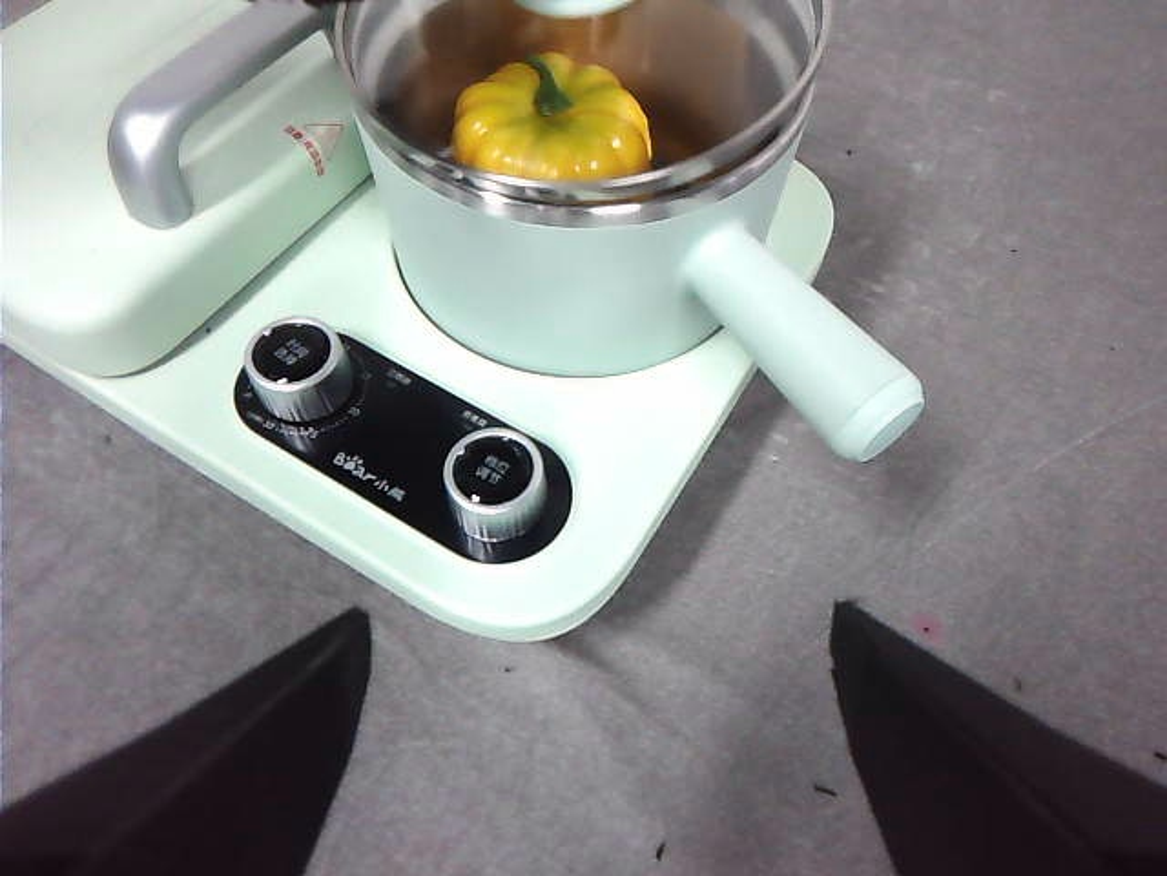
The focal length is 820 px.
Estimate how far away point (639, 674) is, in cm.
31.1
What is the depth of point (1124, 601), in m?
0.33
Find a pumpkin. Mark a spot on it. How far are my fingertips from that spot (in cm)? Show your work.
Where the fingertips would meet: at (604, 632), depth ~ 12.3 cm
Pumpkin: at (551, 119), depth ~ 31.2 cm
Forward = object depth - fingertip depth = 31.2 - 12.3 = 18.9 cm
Right of the fingertips ~ -1.9 cm
Down from the fingertips ~ -14.9 cm
Total distance = sqrt(forward**2 + right**2 + down**2) = sqrt(18.9**2 + (-1.9)**2 + (-14.9)**2) = 24.1 cm
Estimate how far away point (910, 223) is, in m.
0.44
